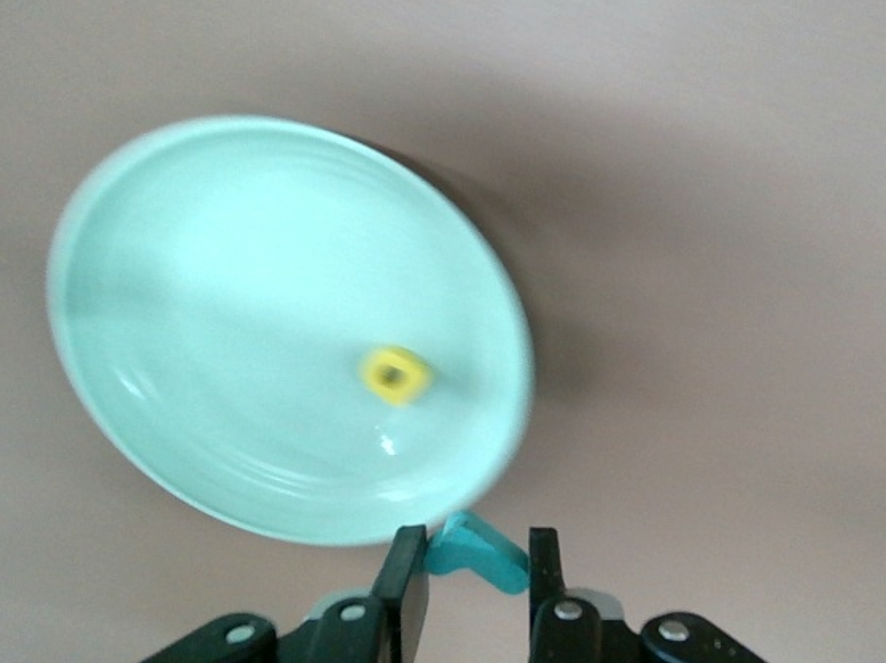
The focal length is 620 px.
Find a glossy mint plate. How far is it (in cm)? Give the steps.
Position in the image: (239, 258)
Endpoints: (62, 217), (516, 444)
Apparent size = √((516 - 62)² + (444 - 217)²) = 508 px
Physical size ≈ 20.1 cm
Distance from the camera = focal length · physical size / apparent size = 620 · 20.1 / 508 = 24.5 cm
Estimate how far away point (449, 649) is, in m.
0.367
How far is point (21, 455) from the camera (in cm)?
32.1
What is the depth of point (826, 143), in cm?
23.3
